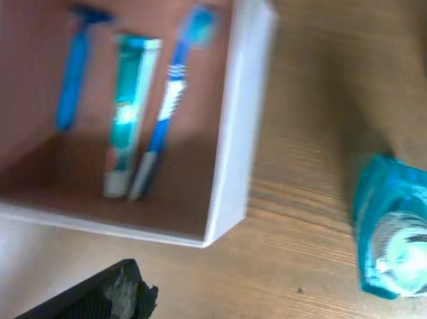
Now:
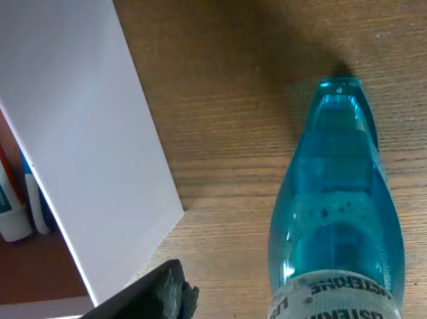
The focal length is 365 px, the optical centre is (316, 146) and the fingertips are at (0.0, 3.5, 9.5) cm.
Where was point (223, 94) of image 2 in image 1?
[308, 144]
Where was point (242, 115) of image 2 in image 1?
[315, 161]
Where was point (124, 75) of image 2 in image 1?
[253, 110]
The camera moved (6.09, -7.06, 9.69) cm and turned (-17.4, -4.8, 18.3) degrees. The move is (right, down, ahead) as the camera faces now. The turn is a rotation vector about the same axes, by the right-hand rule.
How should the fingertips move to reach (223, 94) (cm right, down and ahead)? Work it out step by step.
In image 1: (308, 144)
Lens distortion: small
Without the rotation = (308, 144) rotated by (17.4, 4.8, -18.3) degrees = (320, 29)
Disparity in x = 320 - 223 = 97 px
Pixels from centre = 320 - 316 = 4 px
Depth = (focal length * move right - pixels from centre * move ahead) / disparity = (365 * 6.09 - 4 * 9.69) / 97 = (2222.85 - 38.76) / 97 = 2184.09 / 97 = 22.5 cm
Right of the camera = (x - centre x) * depth / focal length = (223 - 316) * 22.5 / 365 = -5.7 cm
Down from the camera = (y - centre y) * depth / focal length = (94 - 146) * 22.5 / 365 = -3.2 cm
From the fingertips = (right, down, depth) - fingertips = (-5.7, -3.2, 22.5) - (0.0, 3.5, 9.5) = (-5.7, -6.7, 13.0) cm
Would the fingertips close on that exact spot? no
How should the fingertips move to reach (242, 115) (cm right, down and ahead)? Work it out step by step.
In image 1: (315, 161)
Lens distortion: small
Without the rotation = (315, 161) rotated by (17.4, 4.8, -18.3) degrees = (333, 44)
Disparity in x = 333 - 242 = 91 px
Pixels from centre = 333 - 316 = 17 px
Depth = (focal length * move right - pixels from centre * move ahead) / disparity = (365 * 6.09 - 17 * 9.69) / 91 = (2222.85 - 164.73) / 91 = 2058.12 / 91 = 22.6 cm
Right of the camera = (x - centre x) * depth / focal length = (242 - 316) * 22.6 / 365 = -4.6 cm
Down from the camera = (y - centre y) * depth / focal length = (115 - 146) * 22.6 / 365 = -1.9 cm
From the fingertips = (right, down, depth) - fingertips = (-4.6, -1.9, 22.6) - (0.0, 3.5, 9.5) = (-4.6, -5.4, 13.1) cm
Would the fingertips close on that exact spot? no
